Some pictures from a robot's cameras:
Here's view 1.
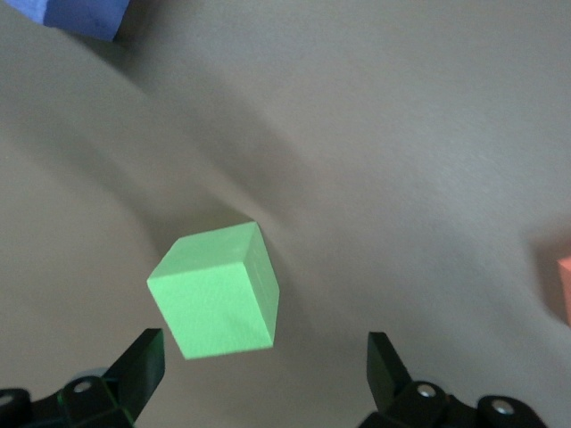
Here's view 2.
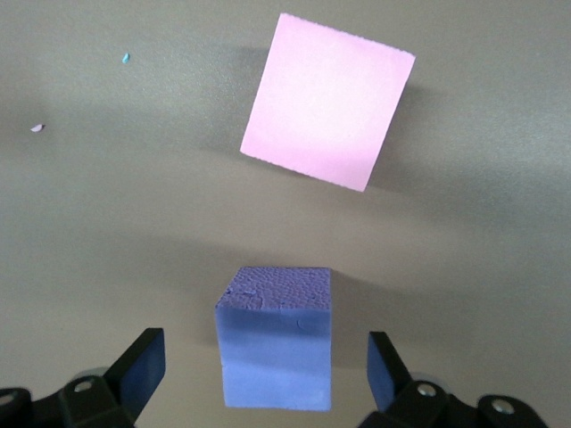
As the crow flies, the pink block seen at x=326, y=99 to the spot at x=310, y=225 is 3.7 inches.
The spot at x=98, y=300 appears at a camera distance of 9.9 inches.
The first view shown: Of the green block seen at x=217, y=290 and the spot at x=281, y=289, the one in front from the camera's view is the green block seen at x=217, y=290.
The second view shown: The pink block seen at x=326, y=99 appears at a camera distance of 5.9 inches.
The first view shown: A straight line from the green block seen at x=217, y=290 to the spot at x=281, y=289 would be 3.1 inches long.
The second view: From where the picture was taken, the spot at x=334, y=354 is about 9.5 inches away.
